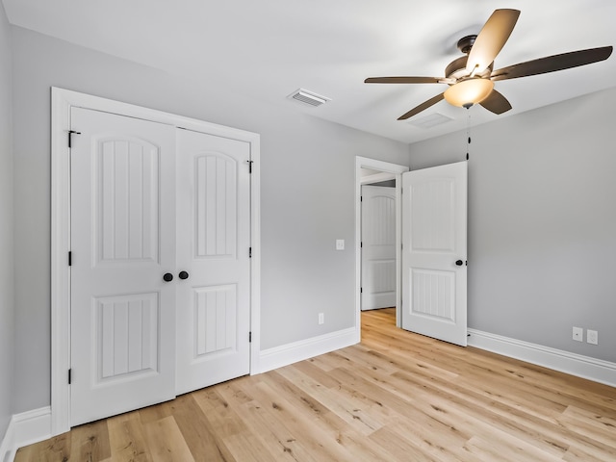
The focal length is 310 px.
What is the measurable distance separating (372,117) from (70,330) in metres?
3.18

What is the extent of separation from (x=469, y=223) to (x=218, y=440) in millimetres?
3302

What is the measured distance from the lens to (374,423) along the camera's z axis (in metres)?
2.07

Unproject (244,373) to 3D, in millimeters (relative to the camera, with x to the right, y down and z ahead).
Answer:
(-564, 1279, 2758)

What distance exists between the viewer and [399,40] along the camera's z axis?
2008 millimetres

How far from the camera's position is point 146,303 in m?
2.27

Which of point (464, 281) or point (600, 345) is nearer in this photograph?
point (600, 345)

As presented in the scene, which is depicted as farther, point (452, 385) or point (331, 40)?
point (452, 385)

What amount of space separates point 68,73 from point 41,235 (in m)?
1.07

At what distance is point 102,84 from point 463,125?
3.52 meters

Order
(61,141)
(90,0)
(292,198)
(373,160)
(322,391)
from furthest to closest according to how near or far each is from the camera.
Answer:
(373,160) > (292,198) > (322,391) > (61,141) > (90,0)

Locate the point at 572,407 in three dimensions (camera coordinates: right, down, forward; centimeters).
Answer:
(194, 129, 226)

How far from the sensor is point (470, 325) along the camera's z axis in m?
3.59

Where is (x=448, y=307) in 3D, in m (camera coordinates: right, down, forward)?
(1.66, 0.90, 3.64)

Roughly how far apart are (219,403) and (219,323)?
0.60 metres

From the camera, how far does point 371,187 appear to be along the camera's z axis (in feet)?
17.5

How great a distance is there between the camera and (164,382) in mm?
2324

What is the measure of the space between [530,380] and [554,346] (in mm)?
519

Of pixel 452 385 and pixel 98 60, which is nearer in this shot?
pixel 98 60

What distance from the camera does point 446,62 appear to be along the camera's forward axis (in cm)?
225

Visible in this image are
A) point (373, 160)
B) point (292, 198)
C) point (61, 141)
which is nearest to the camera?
point (61, 141)

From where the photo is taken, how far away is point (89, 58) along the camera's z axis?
2096mm

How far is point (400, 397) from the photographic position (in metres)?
2.41
